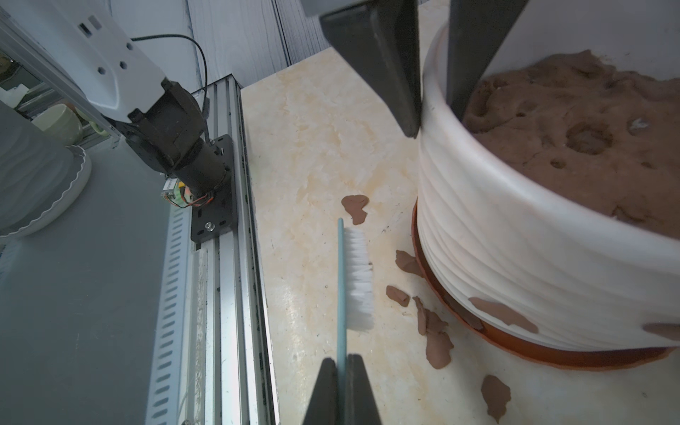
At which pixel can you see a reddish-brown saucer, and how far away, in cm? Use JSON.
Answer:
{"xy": [552, 355], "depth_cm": 17.8}

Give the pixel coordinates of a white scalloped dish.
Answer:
(44,207)

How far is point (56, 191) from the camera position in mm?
447

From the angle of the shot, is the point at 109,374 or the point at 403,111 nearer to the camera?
the point at 403,111

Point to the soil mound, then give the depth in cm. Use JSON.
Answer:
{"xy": [589, 147], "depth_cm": 14.1}

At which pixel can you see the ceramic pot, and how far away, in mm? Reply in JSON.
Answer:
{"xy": [515, 239], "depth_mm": 94}

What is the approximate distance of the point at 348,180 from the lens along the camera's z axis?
32.7 cm

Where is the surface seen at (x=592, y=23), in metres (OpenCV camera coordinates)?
(0.169, -0.122, 0.157)

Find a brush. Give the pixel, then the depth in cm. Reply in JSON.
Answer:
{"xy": [357, 280], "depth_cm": 11.1}

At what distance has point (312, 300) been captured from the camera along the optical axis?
26.5 cm

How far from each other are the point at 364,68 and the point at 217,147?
15.85 inches

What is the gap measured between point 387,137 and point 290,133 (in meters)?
0.169

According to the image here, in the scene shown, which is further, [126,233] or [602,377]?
[126,233]

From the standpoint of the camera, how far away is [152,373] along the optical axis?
0.895 ft

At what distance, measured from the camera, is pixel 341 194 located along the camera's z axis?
0.319m

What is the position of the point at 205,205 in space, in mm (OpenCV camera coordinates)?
(-201, -22, 364)

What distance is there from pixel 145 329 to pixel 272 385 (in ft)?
0.632

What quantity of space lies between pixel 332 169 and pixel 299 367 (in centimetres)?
23.4

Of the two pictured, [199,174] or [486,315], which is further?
[199,174]

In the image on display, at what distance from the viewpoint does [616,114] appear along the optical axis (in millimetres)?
140

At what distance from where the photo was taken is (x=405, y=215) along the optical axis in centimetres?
28.1

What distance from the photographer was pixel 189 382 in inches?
10.09
